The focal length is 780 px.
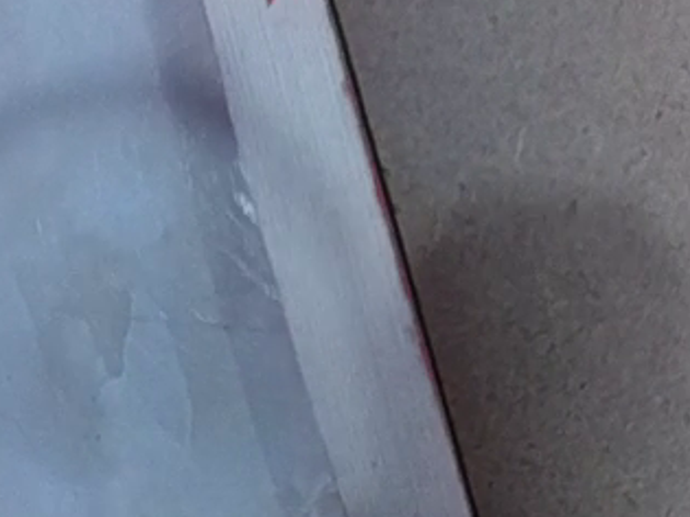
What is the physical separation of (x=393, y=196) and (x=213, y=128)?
3.2 cm

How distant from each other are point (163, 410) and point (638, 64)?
0.09 metres

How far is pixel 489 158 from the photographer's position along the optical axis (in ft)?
0.33

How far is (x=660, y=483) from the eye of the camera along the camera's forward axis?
0.10m

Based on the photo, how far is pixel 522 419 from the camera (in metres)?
0.10

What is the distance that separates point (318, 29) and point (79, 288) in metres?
0.06

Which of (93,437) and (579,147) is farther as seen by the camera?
(93,437)

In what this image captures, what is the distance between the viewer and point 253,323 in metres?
0.12

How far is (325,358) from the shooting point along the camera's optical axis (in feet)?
0.31

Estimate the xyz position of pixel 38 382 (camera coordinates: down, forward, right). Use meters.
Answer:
(0.020, 0.122, -0.051)

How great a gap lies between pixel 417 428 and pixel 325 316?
0.057 feet

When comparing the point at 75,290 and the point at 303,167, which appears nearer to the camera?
the point at 303,167

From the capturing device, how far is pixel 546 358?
0.10 m

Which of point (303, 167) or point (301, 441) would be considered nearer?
point (303, 167)

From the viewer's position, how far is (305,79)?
94 mm

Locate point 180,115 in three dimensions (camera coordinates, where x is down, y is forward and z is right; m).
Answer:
(-0.022, 0.117, -0.026)

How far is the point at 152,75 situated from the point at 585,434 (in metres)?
0.08

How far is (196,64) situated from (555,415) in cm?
7.5

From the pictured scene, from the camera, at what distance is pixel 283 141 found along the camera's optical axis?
0.09 meters

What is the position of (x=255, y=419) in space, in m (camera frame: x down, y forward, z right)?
(0.025, 0.117, -0.014)

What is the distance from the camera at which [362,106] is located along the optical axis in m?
0.10
